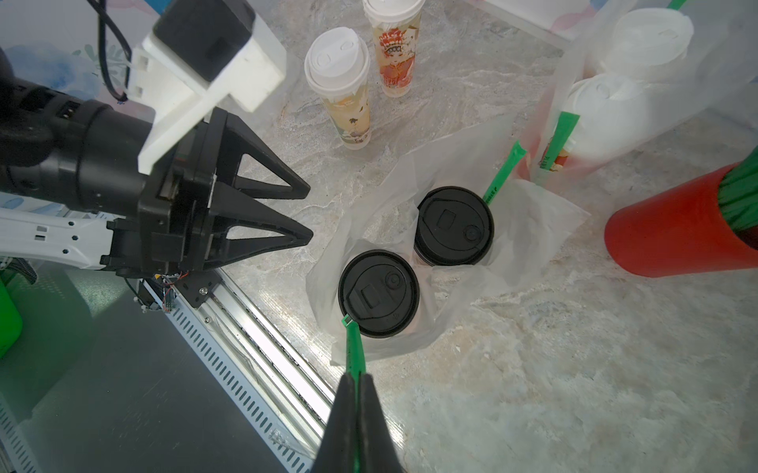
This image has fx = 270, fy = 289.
Which way does the black lid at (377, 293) have to go in the picture to reach the cream-printed white-lidded cup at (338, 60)? Up or down?
A) down B) up
B
Is the width of the black lid smaller than 200 millimeters?
A) Yes B) No
A
